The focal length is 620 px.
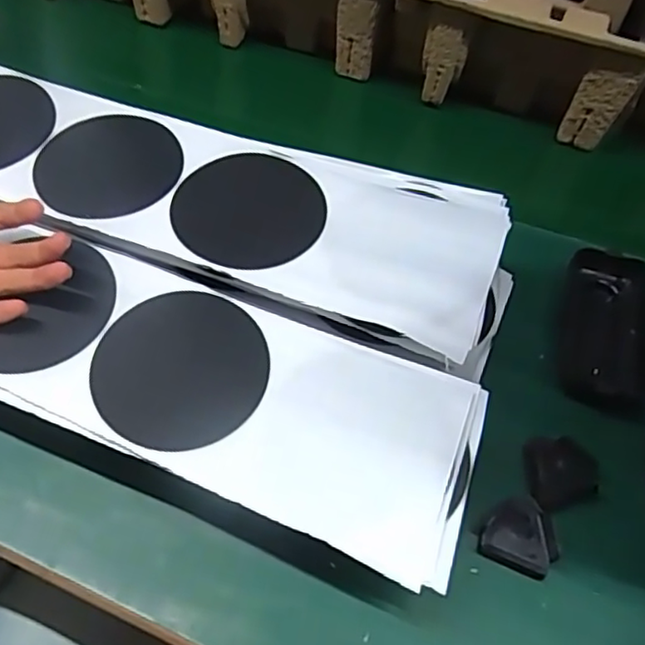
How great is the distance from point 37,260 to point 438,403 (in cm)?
23.6

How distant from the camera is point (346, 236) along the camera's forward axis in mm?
370

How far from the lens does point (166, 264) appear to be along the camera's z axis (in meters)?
0.370

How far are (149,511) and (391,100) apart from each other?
1.442ft

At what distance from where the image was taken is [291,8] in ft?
1.856

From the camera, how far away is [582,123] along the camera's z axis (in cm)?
53.2

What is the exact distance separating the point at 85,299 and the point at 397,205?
0.653ft

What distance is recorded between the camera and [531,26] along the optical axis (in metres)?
0.481

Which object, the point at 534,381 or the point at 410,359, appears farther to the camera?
the point at 534,381

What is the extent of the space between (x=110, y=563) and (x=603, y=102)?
0.494m

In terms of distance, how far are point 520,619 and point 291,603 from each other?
11.5 centimetres

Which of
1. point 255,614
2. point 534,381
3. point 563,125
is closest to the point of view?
point 255,614

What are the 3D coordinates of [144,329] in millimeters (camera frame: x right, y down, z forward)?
(-101, 4, 344)

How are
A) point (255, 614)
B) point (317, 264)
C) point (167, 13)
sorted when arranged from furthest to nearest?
point (167, 13) > point (317, 264) > point (255, 614)

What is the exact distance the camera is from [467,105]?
589 mm

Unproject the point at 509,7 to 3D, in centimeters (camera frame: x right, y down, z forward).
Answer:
(14.8, -24.9, 48.1)

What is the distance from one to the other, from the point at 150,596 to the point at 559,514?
8.79 inches

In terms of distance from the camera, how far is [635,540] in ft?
1.168

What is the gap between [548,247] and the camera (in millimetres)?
472

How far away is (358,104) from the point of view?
61.0cm

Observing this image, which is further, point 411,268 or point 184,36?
point 184,36

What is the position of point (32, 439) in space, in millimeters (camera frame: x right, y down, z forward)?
(-170, 68, 358)
